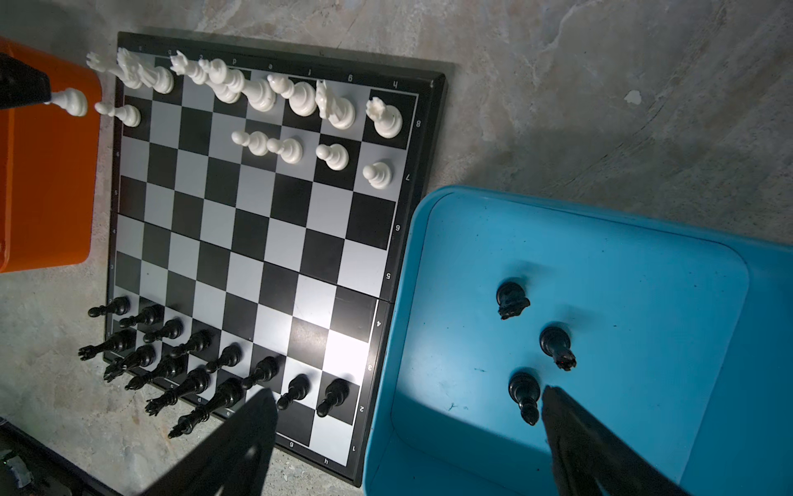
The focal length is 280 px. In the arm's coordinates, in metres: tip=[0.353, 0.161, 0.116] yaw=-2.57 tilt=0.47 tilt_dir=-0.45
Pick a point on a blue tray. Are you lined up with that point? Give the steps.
Blue tray: at (643, 279)
Going straight down, the gripper lands at: (442, 309)
Error right in the image ≈ 0.119 m
Error up in the image ≈ 0.026 m
Image right, in the arm's axes = (cos(yaw), sin(yaw)) = (cos(-2.57), sin(-2.57)) = (-0.841, -0.541)
Image up, in the arm's axes = (-sin(yaw), cos(yaw)) = (0.541, -0.841)
Move = error right * image right + error up * image up = 0.119 * (-0.841, -0.541) + 0.026 * (0.541, -0.841) = (-0.086, -0.086) m
Goal = tip + move = (0.353, 0.161) + (-0.086, -0.086) = (0.267, 0.075) m
Length of the move = sqrt((-0.086)^2 + (-0.086)^2) = 0.122 m
Lined up (within 0.02 m)? 0.122 >= 0.02, so no
